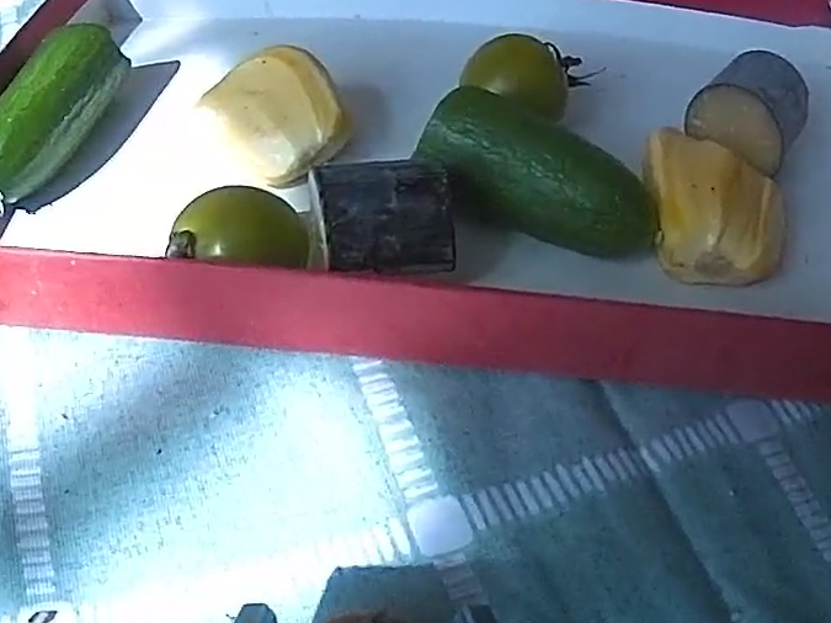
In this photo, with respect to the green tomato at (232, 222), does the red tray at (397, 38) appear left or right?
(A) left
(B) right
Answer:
(B)
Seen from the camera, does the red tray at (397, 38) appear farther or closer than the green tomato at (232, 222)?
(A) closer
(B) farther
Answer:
(B)
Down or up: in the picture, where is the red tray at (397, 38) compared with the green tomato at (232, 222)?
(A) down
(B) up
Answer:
(B)
